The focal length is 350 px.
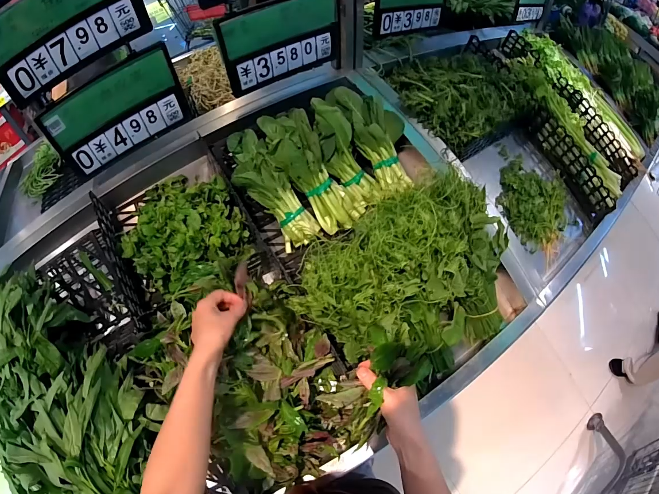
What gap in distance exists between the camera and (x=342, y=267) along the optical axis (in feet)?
1.718

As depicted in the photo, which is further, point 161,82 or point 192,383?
point 161,82

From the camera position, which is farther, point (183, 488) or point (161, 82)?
point (161, 82)

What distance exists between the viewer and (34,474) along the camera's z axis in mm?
306

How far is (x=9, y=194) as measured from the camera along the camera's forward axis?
2.558 ft

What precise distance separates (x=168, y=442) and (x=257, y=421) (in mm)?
181

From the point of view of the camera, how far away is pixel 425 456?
373 mm

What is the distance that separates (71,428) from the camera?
0.365 m

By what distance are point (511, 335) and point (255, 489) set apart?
58.1 centimetres

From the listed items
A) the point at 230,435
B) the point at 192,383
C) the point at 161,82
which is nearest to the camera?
the point at 192,383

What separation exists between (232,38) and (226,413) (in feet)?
2.290

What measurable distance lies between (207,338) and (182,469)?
175 millimetres

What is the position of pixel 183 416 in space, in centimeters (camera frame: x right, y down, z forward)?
(-16.9, 19.9, 35.6)

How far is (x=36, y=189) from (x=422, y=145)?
1076 mm

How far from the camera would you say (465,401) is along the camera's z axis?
1.228 m

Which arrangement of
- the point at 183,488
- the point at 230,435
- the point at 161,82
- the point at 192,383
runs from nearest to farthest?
the point at 183,488
the point at 192,383
the point at 230,435
the point at 161,82

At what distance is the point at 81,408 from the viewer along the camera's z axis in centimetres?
39.4

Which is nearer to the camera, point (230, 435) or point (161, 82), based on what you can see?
point (230, 435)

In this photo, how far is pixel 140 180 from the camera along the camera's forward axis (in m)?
0.707

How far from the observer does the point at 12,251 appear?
0.579 meters

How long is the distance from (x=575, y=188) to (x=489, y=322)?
627 millimetres

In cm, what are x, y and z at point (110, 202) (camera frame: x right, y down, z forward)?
(-49.6, -11.3, 69.3)

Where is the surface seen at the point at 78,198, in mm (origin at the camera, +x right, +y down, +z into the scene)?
(-552, -124, 637)
